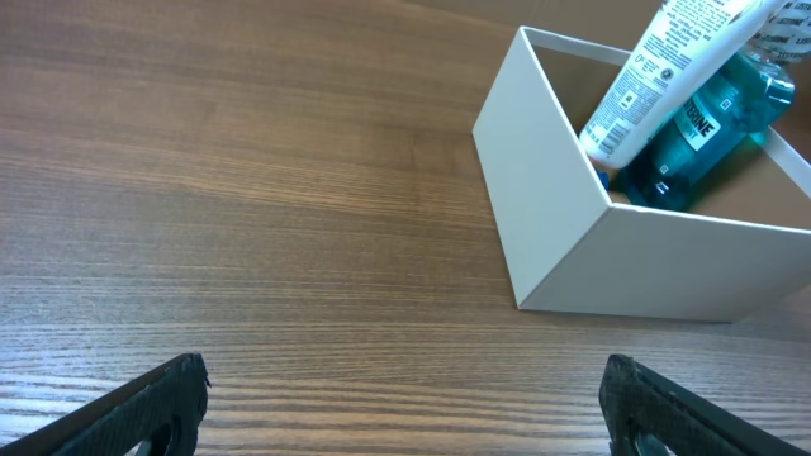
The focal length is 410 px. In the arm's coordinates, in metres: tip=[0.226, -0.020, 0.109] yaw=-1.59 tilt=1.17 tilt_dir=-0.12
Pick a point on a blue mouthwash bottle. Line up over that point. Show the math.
Blue mouthwash bottle: pixel (744, 96)
Spot straight below the gripper: below the picture
Gap right in the picture ≈ 0.239 m
Gap up in the picture ≈ 0.215 m
Picture right, in the arm's axes = (cos(yaw), sin(yaw)) = (cos(-1.59), sin(-1.59)) = (-0.019, -1.000)
Picture up, in the arm's axes = (-sin(yaw), cos(yaw)) = (1.000, -0.019)
Move = gap right × picture right + gap up × picture up = 0.239 × (-0.019, -1.000) + 0.215 × (1.000, -0.019) = (0.210, -0.243) m
Target = tip + move = (0.226, -0.020) + (0.210, -0.243) = (0.436, -0.263) m
Length of the move = √(0.210² + (-0.243)²) = 0.321 m
Lined up before moving (within 0.02 m)? 0.321 ≥ 0.02, so no
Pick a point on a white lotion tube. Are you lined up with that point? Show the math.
White lotion tube: pixel (700, 31)
Spot straight below the gripper: below the picture
Gap right in the picture ≈ 0.196 m
Gap up in the picture ≈ 0.242 m
Picture right, in the arm's axes = (cos(yaw), sin(yaw)) = (cos(-1.59), sin(-1.59)) = (-0.019, -1.000)
Picture up, in the arm's axes = (-sin(yaw), cos(yaw)) = (1.000, -0.019)
Move = gap right × picture right + gap up × picture up = 0.196 × (-0.019, -1.000) + 0.242 × (1.000, -0.019) = (0.238, -0.201) m
Target = tip + move = (0.226, -0.020) + (0.238, -0.201) = (0.464, -0.221) m
Length of the move = √(0.238² + (-0.201)²) = 0.312 m
Lined up (within 0.02 m)? 0.312 ≥ 0.02, so no
